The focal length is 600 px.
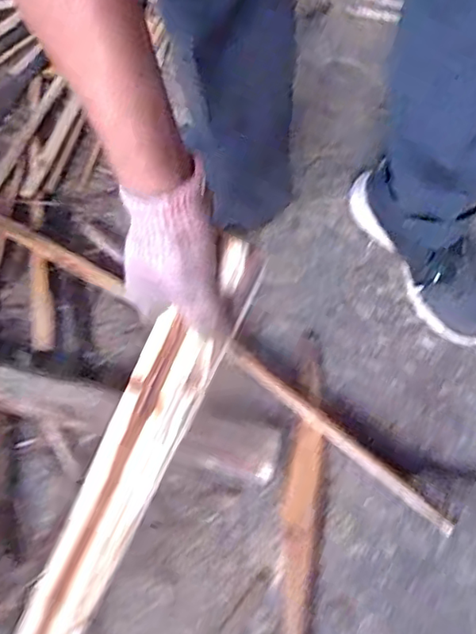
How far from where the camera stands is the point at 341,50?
1007 millimetres

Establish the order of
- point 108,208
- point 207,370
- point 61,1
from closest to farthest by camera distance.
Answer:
point 61,1
point 207,370
point 108,208

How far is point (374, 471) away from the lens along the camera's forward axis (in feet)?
2.352

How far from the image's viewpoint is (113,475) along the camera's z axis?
524 mm

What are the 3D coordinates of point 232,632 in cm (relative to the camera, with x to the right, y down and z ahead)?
(-0.7, 34.4, 65.7)

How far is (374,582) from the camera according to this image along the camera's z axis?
0.681 metres

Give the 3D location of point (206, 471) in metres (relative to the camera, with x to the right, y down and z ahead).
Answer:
(-0.037, 0.183, 0.710)

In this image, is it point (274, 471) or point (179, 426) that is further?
point (274, 471)

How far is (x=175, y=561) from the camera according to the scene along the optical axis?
68.8 centimetres

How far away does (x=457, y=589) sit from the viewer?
26.84 inches

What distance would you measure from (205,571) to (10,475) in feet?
0.851

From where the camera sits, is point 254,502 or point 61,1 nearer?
point 61,1

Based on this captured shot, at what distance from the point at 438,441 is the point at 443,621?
0.648 ft

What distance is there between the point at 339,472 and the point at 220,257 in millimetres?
385

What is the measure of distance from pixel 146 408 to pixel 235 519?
27.1 cm

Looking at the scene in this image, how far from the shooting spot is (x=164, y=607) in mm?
667

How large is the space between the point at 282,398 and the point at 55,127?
536mm

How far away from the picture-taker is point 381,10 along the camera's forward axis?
1020mm

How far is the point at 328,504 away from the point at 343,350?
0.197 meters

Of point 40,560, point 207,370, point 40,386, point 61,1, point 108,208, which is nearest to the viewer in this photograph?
point 61,1

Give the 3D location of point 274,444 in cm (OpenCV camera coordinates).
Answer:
(4.3, 15.2, 71.4)

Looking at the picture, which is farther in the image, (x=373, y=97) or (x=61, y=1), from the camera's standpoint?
(x=373, y=97)

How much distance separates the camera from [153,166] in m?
0.393
